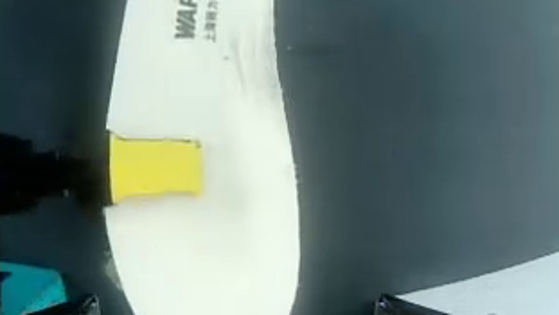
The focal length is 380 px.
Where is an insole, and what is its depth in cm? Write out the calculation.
Position in the image: (195, 103)
Opposite edges: (106, 128), (288, 128)
Span in the image = 288 - 106 = 182 px
Real span ≈ 7.8 cm
Depth = focal length * real span / span in the image = 380 * 7.8 / 182 = 16.3 cm
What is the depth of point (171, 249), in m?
0.156
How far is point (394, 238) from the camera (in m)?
0.346
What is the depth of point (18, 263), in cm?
36.2
